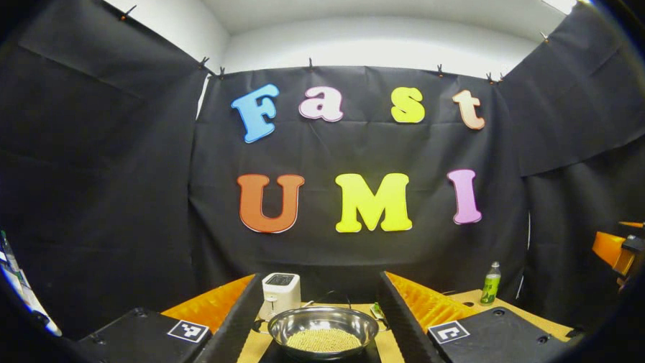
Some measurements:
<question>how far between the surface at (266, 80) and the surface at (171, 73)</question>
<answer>1.9 ft.</answer>
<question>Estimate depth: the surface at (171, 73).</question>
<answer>3.0 ft.</answer>
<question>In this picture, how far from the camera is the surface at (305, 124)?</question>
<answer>3.7 ft.</answer>
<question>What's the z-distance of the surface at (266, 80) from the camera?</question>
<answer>4.0 ft.</answer>
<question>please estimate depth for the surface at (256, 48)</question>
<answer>6.3 ft.</answer>
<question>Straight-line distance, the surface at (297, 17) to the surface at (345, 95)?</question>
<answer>6.3 ft.</answer>
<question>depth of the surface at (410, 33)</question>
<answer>5.5 ft.</answer>
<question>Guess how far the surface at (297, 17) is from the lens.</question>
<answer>6.7 ft.</answer>
